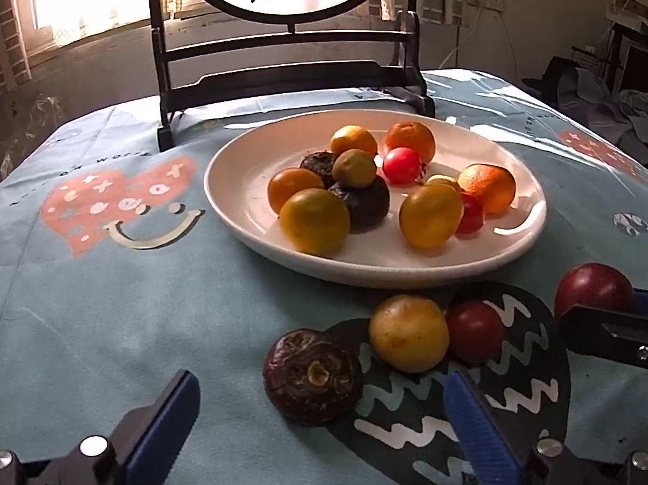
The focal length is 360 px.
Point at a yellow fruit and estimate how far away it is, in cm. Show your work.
Location: (408, 325)
Endpoints: (369, 334), (448, 334)
Size in the image = 448 - 369 = 79 px
Physical size ≈ 3.6 cm
Distance from the camera = focal length · physical size / size in the image = 360 · 3.6 / 79 = 16.4 cm
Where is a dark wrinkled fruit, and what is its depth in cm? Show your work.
Location: (313, 379)
Endpoints: (268, 353), (354, 407)
Size in the image = √((354 - 268)² + (407 - 353)²) = 102 px
Physical size ≈ 4.3 cm
Distance from the camera = focal length · physical size / size in the image = 360 · 4.3 / 102 = 15.2 cm
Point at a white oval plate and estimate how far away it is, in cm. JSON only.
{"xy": [280, 150], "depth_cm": 31.8}
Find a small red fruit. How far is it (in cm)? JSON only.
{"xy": [476, 330], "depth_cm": 15.7}
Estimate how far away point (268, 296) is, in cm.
20.2
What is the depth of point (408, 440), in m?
0.142
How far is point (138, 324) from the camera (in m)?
0.184
